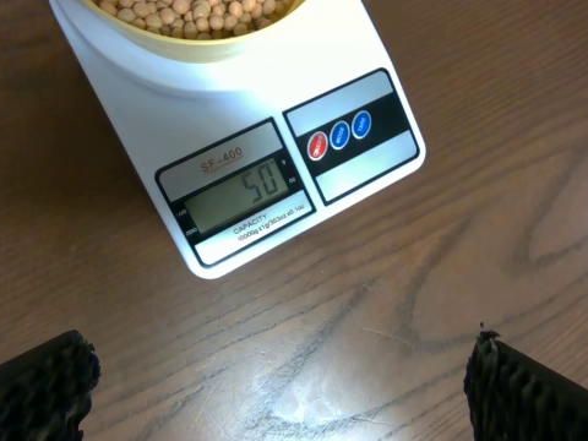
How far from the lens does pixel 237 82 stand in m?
0.195

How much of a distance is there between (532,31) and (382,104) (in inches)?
5.66

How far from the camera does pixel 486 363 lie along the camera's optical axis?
9.4cm

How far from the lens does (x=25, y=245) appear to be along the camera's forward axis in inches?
7.72

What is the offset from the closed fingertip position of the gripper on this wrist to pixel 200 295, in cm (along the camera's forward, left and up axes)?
(11.9, 4.8, -0.7)

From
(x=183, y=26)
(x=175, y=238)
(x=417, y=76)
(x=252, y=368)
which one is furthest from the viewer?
(x=417, y=76)

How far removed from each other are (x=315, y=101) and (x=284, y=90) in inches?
0.69

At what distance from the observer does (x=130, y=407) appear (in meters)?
0.203

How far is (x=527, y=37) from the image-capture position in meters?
0.276

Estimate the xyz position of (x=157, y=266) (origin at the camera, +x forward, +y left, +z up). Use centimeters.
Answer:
(21.0, 7.3, -2.4)

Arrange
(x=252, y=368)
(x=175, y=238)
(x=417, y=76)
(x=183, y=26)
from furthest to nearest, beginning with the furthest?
(x=417, y=76), (x=252, y=368), (x=175, y=238), (x=183, y=26)

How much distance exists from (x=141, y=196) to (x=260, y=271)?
7.6 cm

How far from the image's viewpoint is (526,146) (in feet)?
0.886

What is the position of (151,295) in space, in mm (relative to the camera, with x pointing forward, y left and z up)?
(209, 75, -40)

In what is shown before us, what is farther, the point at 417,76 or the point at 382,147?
the point at 417,76

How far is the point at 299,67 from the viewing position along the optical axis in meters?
0.211

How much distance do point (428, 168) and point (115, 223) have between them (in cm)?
18.6

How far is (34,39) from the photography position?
20.3 centimetres

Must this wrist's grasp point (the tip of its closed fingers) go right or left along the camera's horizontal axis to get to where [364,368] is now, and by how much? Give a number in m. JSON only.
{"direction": "right", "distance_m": 0.044}

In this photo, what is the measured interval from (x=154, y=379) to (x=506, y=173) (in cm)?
24.9

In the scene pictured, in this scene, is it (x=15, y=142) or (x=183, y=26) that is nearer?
(x=183, y=26)

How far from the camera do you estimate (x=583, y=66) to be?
0.938 feet

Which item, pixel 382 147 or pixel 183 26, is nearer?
pixel 183 26

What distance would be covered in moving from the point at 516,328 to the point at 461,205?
0.089 meters

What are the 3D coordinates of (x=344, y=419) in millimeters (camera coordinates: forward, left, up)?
(229, -29, -115)

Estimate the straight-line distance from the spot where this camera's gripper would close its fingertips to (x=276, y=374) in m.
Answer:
0.137

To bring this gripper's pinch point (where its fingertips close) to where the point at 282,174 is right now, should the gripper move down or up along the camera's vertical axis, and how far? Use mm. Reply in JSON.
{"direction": "up", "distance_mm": 58}
